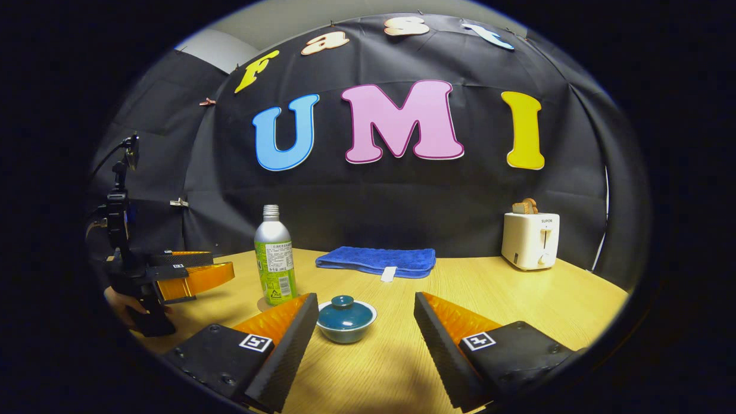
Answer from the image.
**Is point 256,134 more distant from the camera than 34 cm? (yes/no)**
yes

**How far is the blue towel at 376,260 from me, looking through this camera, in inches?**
20.4 in

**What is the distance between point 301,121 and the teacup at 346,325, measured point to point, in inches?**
26.7 in

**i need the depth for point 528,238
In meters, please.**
0.315 m

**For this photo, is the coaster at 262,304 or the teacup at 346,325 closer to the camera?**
the teacup

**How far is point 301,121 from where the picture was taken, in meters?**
0.586 m

